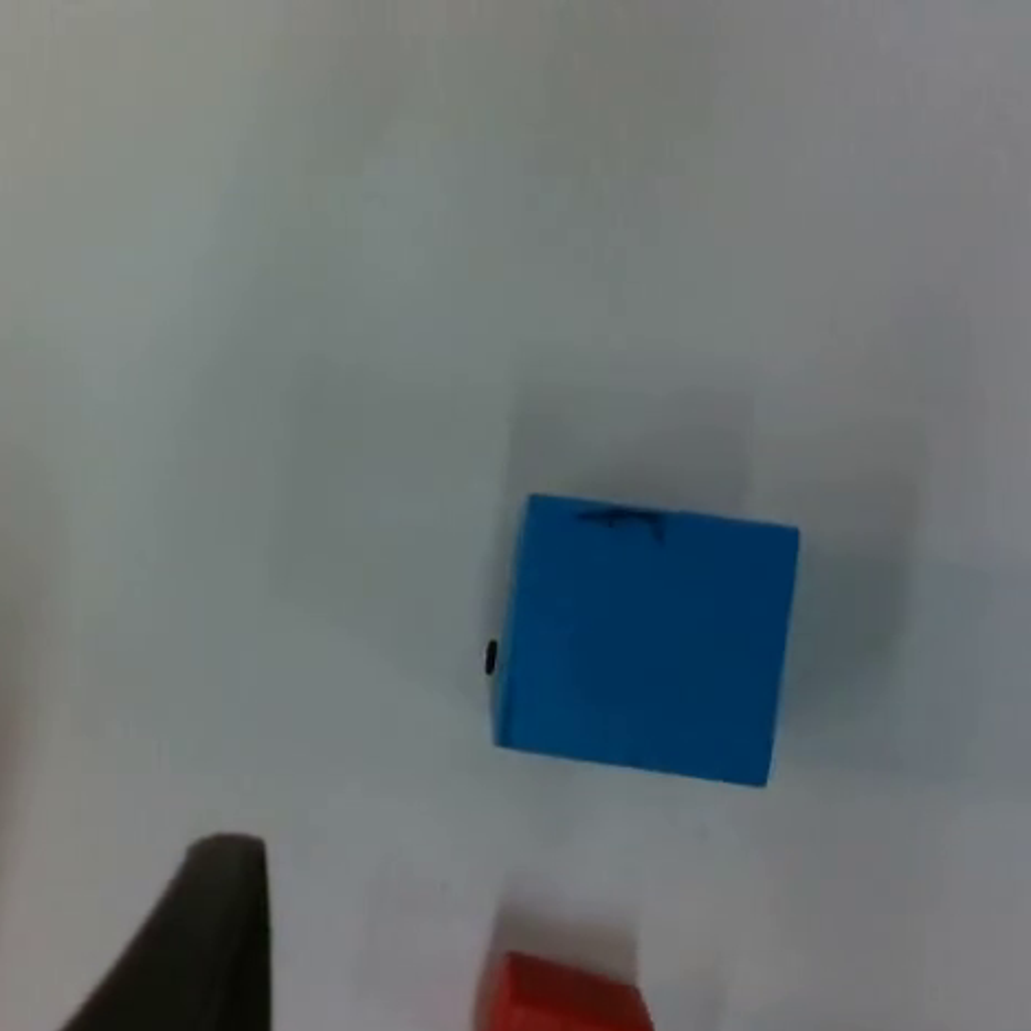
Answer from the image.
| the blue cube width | 5 centimeters |
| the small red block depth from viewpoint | 27 centimeters |
